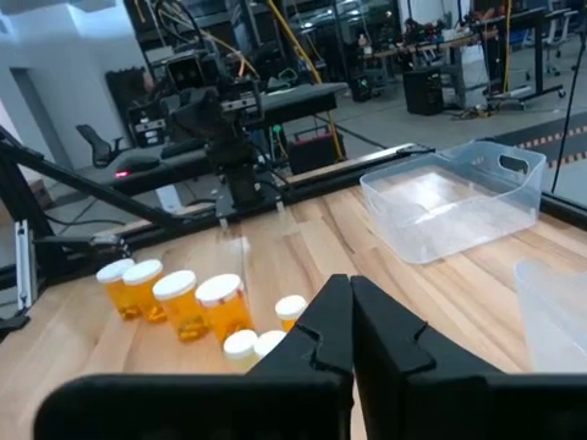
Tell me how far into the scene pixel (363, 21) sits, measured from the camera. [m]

4.814 metres.

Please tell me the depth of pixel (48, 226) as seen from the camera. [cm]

69.9 centimetres.

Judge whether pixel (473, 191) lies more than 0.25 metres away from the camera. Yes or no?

Yes.

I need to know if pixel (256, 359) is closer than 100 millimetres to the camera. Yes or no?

No.

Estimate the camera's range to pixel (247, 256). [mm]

596 millimetres.

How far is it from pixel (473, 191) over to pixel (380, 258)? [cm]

20.9 centimetres.

